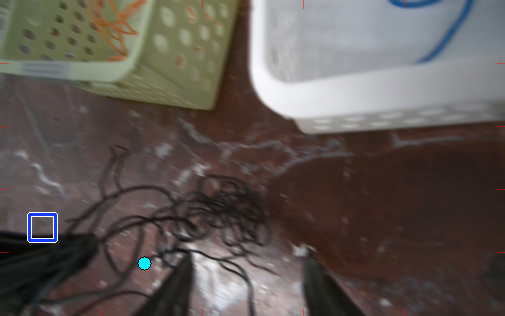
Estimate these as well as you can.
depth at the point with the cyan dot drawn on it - 18 cm.
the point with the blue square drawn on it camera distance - 27 cm.
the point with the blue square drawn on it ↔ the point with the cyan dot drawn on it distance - 22 cm.
